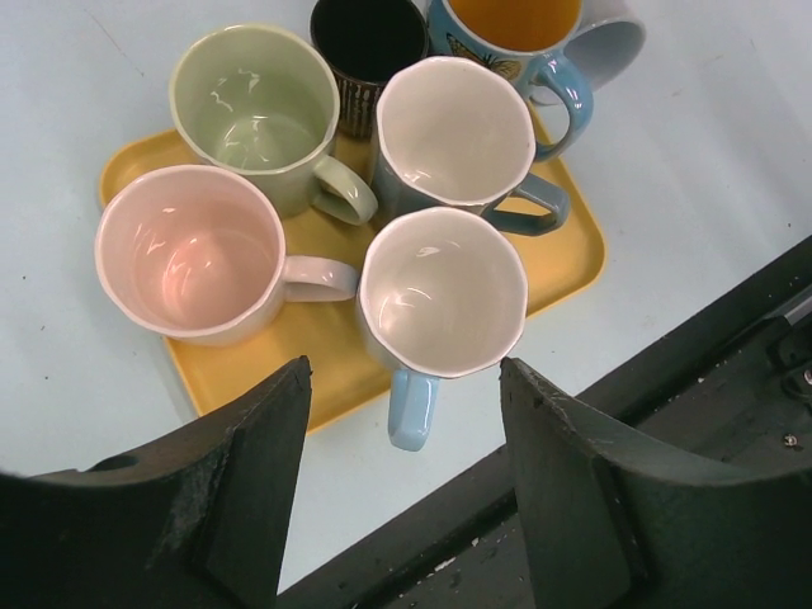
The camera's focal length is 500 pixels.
- For the blue mug at (517, 38) and the handle at (412, 399), whose distance to the camera is larger?
= blue mug
- What's the real length of the handle at (412, 399), longest dimension in centimeters? Just the number.
= 3.7
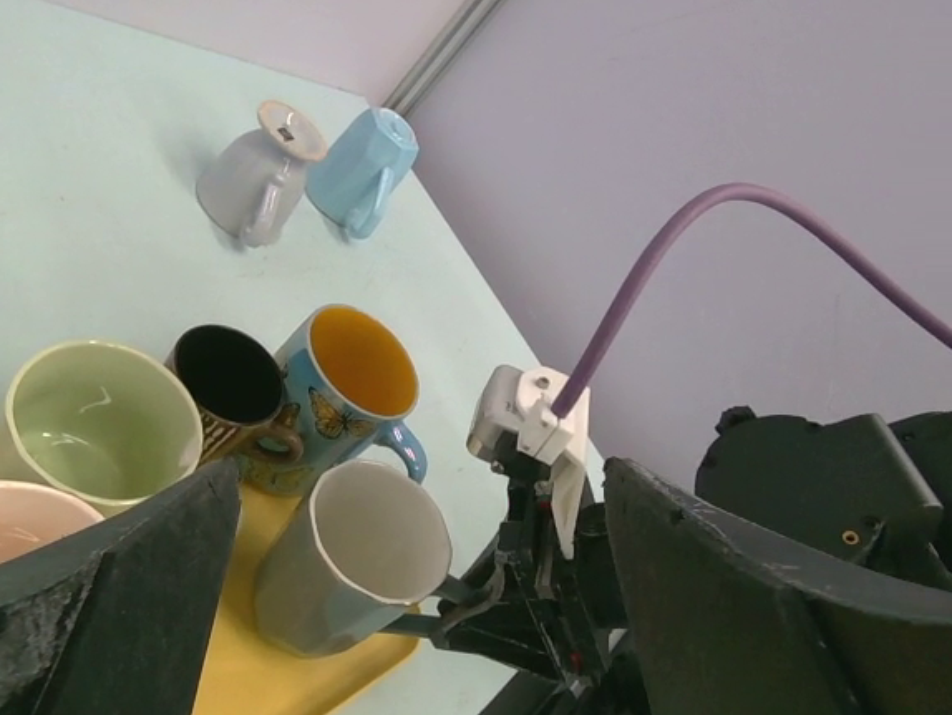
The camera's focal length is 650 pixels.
- For the light grey mug at (360, 553) and the light blue mug at (372, 156), whose distance to the camera is larger?
= light blue mug
- What's the real length of the light blue mug at (372, 156), longest dimension in centimeters? Just the number.
= 12.5
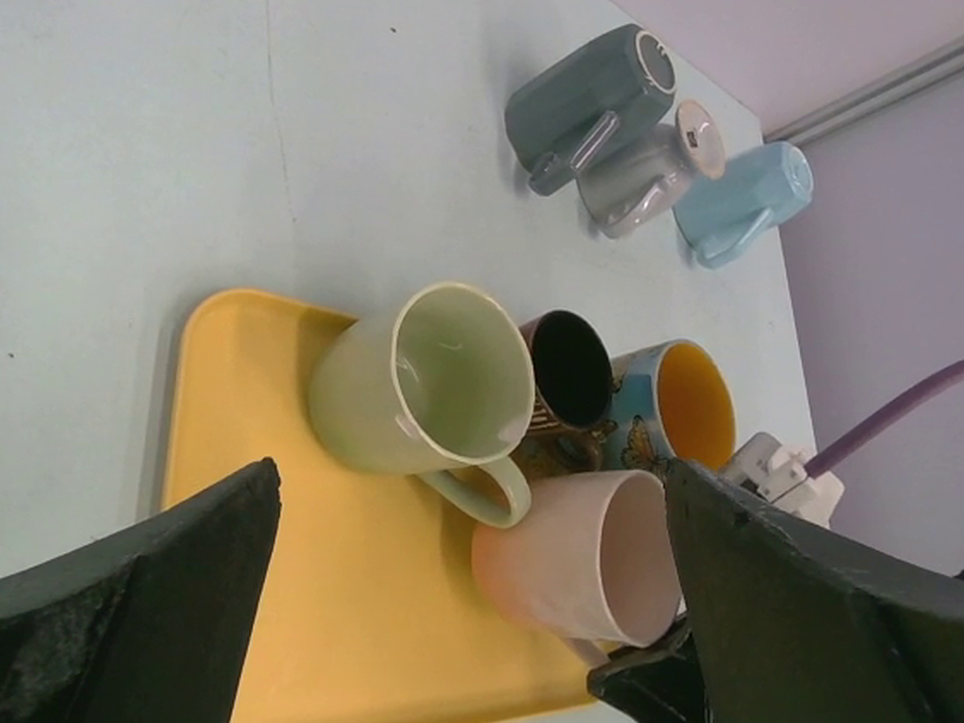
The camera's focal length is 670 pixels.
- For the black mug at (611, 89) and the yellow tray, whose distance to the camera is larger?
= black mug
- What's the real length of the black mug at (611, 89), longest dimension in centimeters? Just the number.
= 12.5
